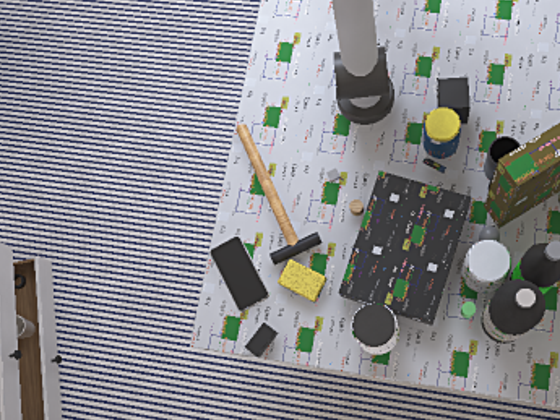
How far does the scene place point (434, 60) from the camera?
5.368 feet

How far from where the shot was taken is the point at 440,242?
1471mm

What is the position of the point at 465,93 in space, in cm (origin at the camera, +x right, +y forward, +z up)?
(37.9, 150.9, 23.9)

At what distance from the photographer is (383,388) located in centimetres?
225.1

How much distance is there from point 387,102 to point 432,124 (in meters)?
0.145

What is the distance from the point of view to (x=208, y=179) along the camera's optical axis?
2.533m

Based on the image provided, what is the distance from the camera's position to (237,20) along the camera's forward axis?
267.5 cm

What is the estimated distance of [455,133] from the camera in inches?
57.80

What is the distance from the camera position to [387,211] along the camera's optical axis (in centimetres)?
150.7

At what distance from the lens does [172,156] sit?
2.578m

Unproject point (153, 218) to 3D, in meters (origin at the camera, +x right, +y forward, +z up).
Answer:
(-0.415, 2.530, -0.027)

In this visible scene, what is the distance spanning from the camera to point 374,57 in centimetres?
145.2

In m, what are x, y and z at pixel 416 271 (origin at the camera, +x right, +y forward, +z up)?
(0.272, 1.464, -0.122)
